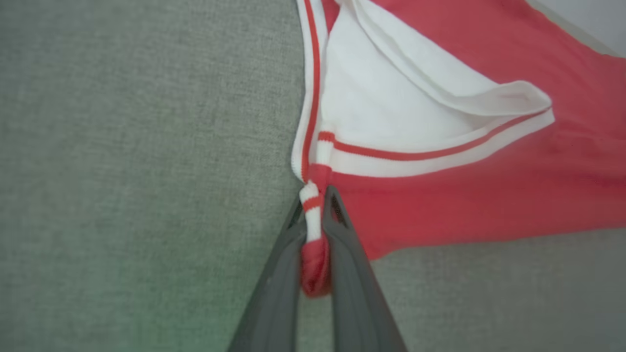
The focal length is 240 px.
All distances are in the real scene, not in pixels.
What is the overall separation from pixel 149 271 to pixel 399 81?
0.15 metres

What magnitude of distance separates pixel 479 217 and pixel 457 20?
141mm

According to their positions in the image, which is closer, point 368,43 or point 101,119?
point 101,119

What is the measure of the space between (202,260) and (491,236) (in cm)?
15.6

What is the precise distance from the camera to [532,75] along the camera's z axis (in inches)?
6.74

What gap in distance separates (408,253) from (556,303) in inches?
4.51

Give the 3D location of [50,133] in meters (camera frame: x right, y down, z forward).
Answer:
(-0.103, -0.021, 0.087)

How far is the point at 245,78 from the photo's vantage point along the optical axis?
0.11 meters

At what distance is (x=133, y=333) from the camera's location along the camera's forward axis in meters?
0.08

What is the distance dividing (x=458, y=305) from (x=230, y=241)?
0.12 m

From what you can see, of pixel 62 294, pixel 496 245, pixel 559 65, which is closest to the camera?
pixel 62 294

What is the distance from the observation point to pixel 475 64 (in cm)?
15.7

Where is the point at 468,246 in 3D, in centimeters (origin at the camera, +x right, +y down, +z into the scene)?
(8.8, 3.4, 13.2)

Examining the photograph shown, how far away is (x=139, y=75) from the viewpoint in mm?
101

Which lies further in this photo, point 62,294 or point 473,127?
point 473,127

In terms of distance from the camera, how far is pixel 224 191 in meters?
0.10

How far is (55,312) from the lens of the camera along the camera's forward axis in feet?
0.25

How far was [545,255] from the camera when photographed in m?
0.15

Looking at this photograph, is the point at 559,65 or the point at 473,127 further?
the point at 559,65

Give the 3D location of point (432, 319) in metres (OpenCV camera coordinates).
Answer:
(0.060, 0.067, 0.117)

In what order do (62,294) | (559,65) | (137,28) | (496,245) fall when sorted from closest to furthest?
(62,294) → (137,28) → (496,245) → (559,65)

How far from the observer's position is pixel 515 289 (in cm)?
13.3

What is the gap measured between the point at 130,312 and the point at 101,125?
0.244 feet
